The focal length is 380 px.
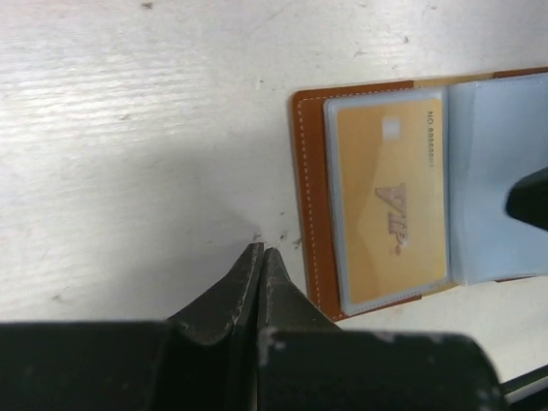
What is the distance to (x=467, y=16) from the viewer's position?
17.6 cm

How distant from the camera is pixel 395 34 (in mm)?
167

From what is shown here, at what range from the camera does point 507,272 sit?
18.5cm

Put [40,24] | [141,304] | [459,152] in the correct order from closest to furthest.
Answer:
[40,24] < [141,304] < [459,152]

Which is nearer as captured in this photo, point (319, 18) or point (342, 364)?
point (342, 364)

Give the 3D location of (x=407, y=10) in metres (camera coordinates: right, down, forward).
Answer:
(0.059, -0.086, 0.167)

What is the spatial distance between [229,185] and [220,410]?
0.10 metres

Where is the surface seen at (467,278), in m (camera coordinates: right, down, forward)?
(0.095, 0.036, 0.185)

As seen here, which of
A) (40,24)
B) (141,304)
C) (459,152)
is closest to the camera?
(40,24)

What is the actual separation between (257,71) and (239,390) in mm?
120

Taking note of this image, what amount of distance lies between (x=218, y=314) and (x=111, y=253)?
0.08 m

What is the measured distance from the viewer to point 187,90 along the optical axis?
14.4 centimetres

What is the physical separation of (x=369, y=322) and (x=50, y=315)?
0.14 m

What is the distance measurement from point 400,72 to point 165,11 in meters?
0.10

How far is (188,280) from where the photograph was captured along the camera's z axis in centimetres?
15.5

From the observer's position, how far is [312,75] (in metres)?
0.16

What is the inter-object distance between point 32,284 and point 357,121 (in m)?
0.14

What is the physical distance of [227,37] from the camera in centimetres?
14.6

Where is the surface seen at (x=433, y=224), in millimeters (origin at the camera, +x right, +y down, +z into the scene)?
(74, 9, 177)

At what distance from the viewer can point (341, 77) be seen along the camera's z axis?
162 mm

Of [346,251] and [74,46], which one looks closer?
[74,46]

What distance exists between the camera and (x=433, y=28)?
0.17m

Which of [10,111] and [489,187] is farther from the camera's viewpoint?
[489,187]
